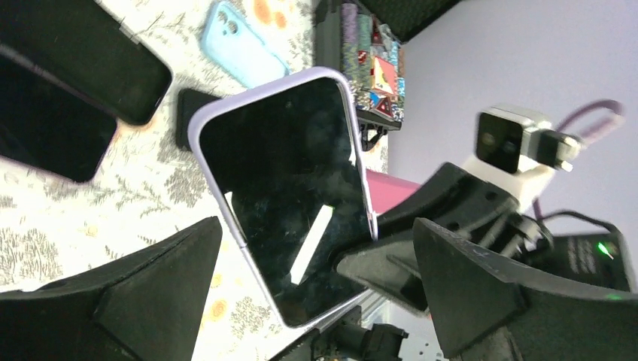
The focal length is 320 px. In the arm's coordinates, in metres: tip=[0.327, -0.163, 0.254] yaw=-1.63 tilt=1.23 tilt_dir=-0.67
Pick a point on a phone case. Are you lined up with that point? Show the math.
Phone case: at (231, 103)
Going straight down, the gripper lands at: (278, 221)
Error right in the image ≈ -0.034 m
Error up in the image ≈ 0.051 m
Image right, in the arm's axes = (cos(yaw), sin(yaw)) = (cos(-1.63), sin(-1.63)) = (-0.059, -0.998)
Image up, in the arm's axes = (-sin(yaw), cos(yaw)) = (0.998, -0.059)
Move = error right · image right + error up · image up = -0.034 · (-0.059, -0.998) + 0.051 · (0.998, -0.059) = (0.053, 0.031) m
Target = tip + move = (0.327, -0.163) + (0.053, 0.031) = (0.380, -0.132) m
Distance to move = √(0.053² + 0.031²) = 0.061 m
Lined up (within 0.02 m)? 0.061 ≥ 0.02, so no
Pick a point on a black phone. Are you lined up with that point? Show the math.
Black phone: at (56, 129)
Going straight down, the gripper lands at: (278, 221)
Error right in the image ≈ -0.020 m
Error up in the image ≈ 0.063 m
Image right, in the arm's axes = (cos(yaw), sin(yaw)) = (cos(-1.63), sin(-1.63)) = (-0.059, -0.998)
Image up, in the arm's axes = (-sin(yaw), cos(yaw)) = (0.998, -0.059)
Move = error right · image right + error up · image up = -0.020 · (-0.059, -0.998) + 0.063 · (0.998, -0.059) = (0.064, 0.016) m
Target = tip + move = (0.327, -0.163) + (0.064, 0.016) = (0.391, -0.147) m
Distance to move = √(0.064² + 0.016²) = 0.066 m
Lined up (within 0.02 m)? 0.066 ≥ 0.02, so no
